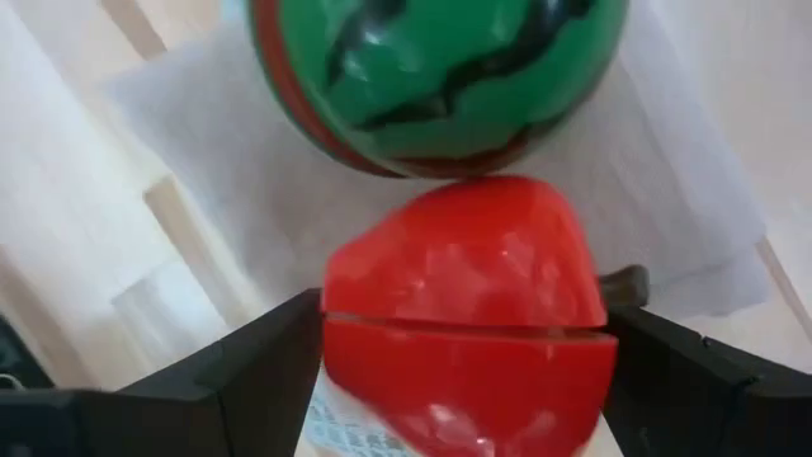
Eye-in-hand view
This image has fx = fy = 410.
Q: Which way should the end effector shift to line up with the cloth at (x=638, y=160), left or right? Tell me briefly.
A: Right, that's it.
Q: How far in front of the end effector tip, along its axis, is the cloth? Tell me briefly.
A: About 0.020 meters.
Q: What's the vertical misalignment between the gripper heading and the cloth, seen in the wrist cam? Tell me briefly.
A: 0.034 meters up.
